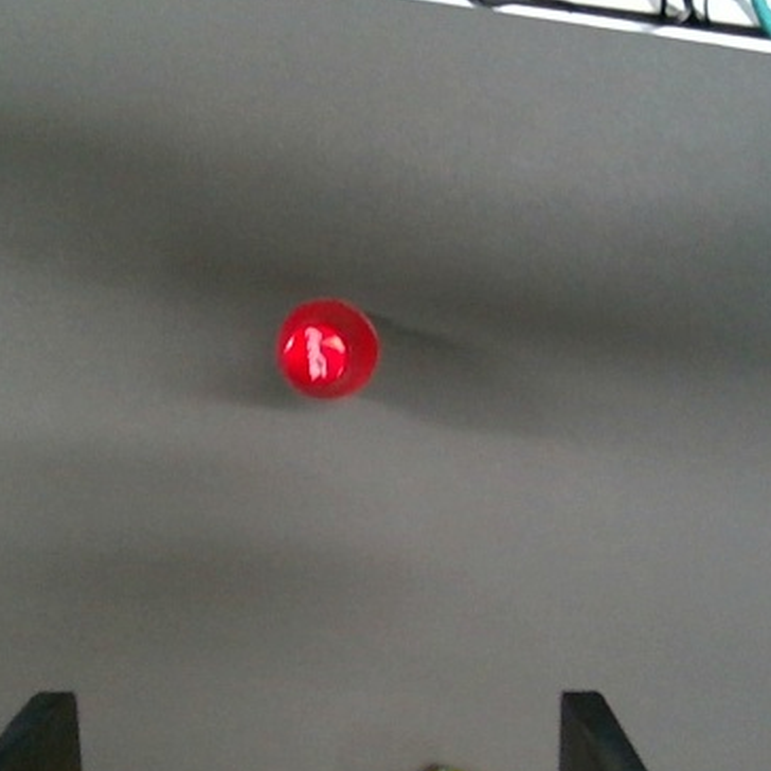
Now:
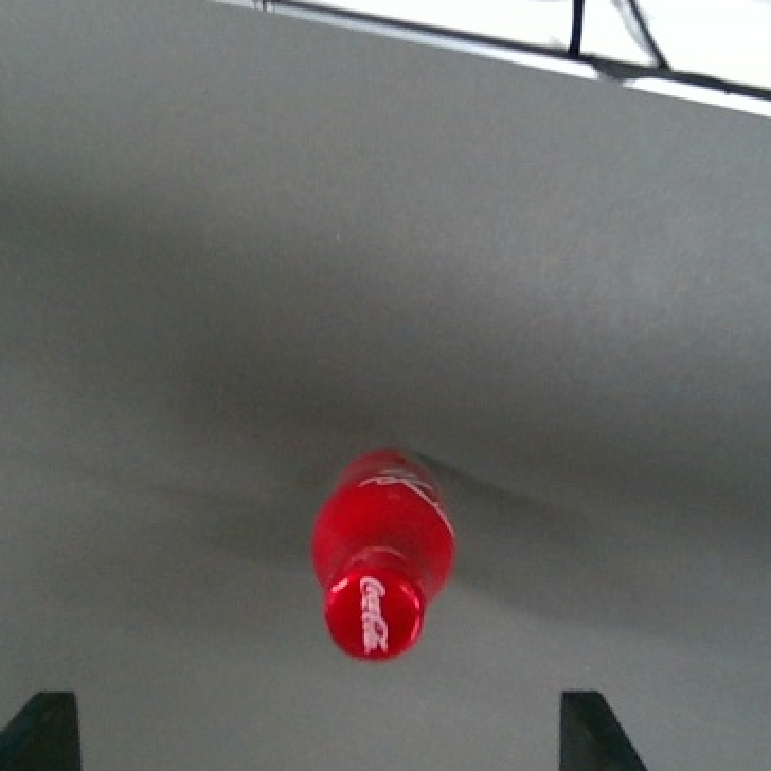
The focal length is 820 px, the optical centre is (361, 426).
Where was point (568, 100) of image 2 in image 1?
[451, 25]
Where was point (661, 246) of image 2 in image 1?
[531, 134]
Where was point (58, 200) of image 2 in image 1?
[58, 131]
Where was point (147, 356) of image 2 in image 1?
[139, 250]
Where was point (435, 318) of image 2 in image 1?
[361, 203]
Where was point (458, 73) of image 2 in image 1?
[364, 9]
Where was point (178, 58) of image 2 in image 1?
[145, 11]
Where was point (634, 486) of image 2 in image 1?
[524, 322]
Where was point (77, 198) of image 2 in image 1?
[73, 128]
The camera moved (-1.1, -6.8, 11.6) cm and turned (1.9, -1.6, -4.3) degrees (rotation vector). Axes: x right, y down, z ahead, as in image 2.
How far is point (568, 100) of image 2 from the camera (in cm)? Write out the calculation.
Same point in image 1: (451, 25)
Lens distortion: small
Without the rotation = (451, 25) rotated by (-1.9, 1.6, 4.3) degrees = (501, 65)
Shift in x = 501 − 568 = -67 px
Pixels from centre = 501 − 361 = 140 px
Depth = (focal length × move right − pixels from centre × move ahead) ÷ shift = (820 × (-1.1) − 140 × 11.6) ÷ (-67) = (-902 − 1624) ÷ (-67) = -2526 ÷ (-67) = 37.7 cm
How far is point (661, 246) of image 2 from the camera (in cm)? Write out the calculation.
Same point in image 1: (531, 134)
Lens distortion: small
Without the rotation = (531, 134) rotated by (-1.9, 1.6, 4.3) degrees = (573, 177)
Shift in x = 573 − 661 = -88 px
Pixels from centre = 573 − 361 = 212 px
Depth = (focal length × move right − pixels from centre × move ahead) ÷ shift = (820 × (-1.1) − 212 × 11.6) ÷ (-88) = (-902 − 2459.2) ÷ (-88) = -3361.2 ÷ (-88) = 38.2 cm
